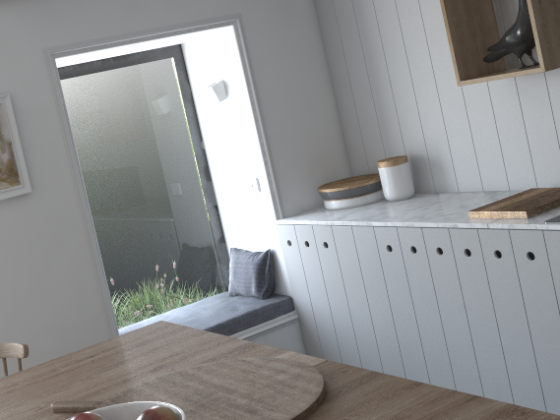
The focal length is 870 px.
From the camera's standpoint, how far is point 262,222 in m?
4.89

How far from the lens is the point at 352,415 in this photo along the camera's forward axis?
194 centimetres

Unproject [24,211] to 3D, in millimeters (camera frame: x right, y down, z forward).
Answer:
(-1182, 13, 3931)

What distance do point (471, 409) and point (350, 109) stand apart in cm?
320

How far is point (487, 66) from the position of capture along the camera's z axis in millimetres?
3954

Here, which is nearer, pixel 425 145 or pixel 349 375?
pixel 349 375

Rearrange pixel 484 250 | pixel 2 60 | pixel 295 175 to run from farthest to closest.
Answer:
pixel 295 175 → pixel 2 60 → pixel 484 250

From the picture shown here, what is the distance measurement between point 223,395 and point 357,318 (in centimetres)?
232

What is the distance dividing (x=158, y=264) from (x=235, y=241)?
48 cm

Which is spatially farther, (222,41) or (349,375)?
(222,41)

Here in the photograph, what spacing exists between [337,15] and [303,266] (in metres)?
1.38

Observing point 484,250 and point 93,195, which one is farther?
point 93,195

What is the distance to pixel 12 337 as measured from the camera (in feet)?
12.8

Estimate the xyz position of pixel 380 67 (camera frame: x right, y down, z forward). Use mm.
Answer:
(518, -750, 4638)

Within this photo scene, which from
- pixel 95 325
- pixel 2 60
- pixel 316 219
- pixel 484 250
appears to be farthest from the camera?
pixel 316 219

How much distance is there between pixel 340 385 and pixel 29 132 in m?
2.37

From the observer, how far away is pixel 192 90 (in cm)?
511

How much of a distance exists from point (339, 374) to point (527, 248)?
59.3 inches

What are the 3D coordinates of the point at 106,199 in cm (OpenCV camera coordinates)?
(-97, -6, 482)

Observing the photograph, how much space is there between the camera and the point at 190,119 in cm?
512

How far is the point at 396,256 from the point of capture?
4064 mm

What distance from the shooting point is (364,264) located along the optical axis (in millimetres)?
4255

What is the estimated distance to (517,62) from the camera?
397cm
